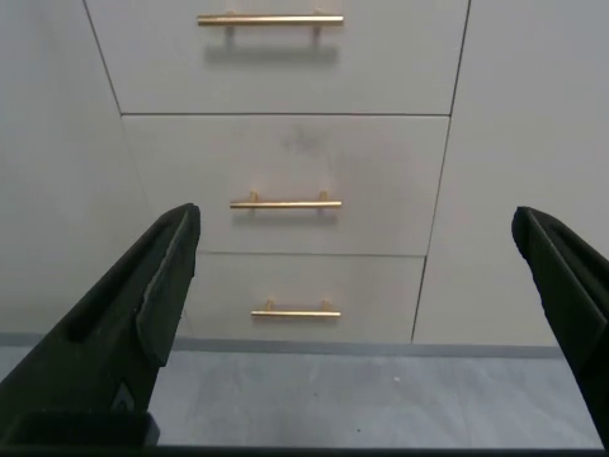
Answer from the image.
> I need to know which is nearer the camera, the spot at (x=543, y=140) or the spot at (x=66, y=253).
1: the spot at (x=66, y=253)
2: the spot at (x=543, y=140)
2
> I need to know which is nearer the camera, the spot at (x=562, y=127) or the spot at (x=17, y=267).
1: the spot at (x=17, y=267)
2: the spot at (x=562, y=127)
2
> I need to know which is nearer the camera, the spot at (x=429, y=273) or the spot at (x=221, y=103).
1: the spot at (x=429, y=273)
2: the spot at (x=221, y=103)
2
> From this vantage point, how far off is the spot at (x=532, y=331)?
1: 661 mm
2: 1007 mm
1
